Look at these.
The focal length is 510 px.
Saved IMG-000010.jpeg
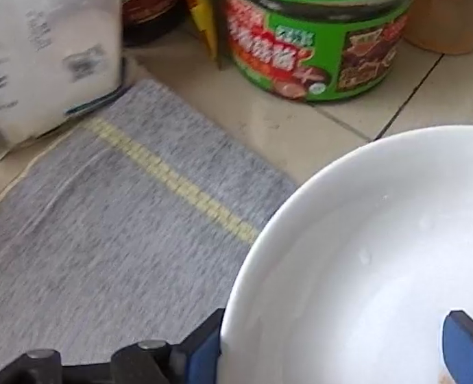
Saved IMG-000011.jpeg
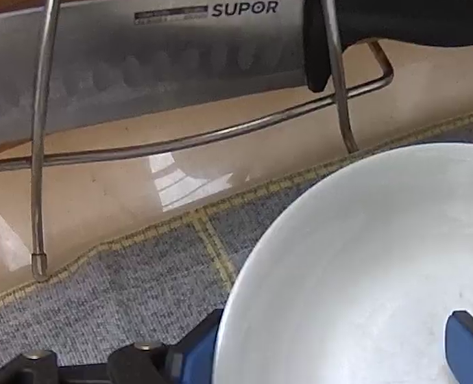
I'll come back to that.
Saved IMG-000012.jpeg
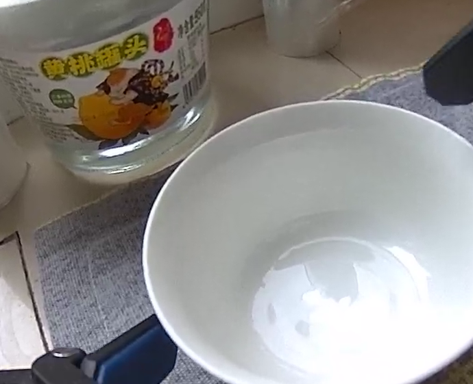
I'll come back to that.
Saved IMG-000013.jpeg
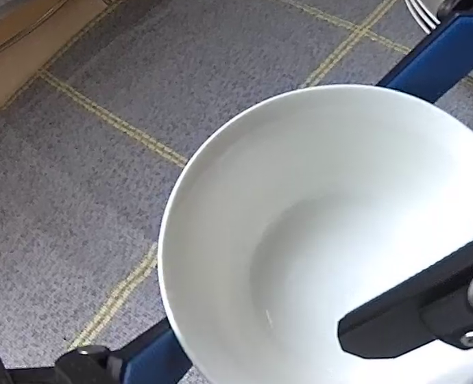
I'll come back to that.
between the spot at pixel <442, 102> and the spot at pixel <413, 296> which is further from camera spot at pixel <442, 102>
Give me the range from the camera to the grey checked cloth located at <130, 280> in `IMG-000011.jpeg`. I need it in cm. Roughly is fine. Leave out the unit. 20
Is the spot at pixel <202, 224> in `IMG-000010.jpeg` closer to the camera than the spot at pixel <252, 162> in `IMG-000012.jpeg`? No.
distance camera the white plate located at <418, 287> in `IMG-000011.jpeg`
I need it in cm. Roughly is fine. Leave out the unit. 15
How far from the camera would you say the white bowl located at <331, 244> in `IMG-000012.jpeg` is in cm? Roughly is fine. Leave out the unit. 19
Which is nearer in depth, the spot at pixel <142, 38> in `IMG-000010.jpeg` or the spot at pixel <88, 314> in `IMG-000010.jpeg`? spot at pixel <88, 314> in `IMG-000010.jpeg`
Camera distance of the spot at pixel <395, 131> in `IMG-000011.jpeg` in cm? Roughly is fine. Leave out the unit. 24
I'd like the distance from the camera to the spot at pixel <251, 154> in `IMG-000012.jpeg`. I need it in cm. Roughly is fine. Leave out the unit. 18
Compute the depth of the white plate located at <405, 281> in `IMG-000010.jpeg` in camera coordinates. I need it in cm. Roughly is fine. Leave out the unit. 16
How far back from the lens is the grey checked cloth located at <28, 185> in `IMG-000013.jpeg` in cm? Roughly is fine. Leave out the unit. 29
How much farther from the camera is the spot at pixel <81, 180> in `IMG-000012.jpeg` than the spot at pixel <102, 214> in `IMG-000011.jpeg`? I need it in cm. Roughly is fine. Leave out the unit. 5
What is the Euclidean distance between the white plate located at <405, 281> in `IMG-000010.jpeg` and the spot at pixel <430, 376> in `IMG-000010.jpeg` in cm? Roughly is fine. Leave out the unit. 3
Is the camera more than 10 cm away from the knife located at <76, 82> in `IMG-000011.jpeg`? Yes.
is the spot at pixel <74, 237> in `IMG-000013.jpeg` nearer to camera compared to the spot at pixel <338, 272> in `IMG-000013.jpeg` No.
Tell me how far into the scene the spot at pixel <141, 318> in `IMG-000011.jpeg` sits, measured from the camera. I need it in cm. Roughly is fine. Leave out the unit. 19
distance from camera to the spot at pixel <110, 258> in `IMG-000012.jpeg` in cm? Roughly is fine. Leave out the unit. 22
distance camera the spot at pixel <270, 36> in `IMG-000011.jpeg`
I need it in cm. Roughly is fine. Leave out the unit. 17
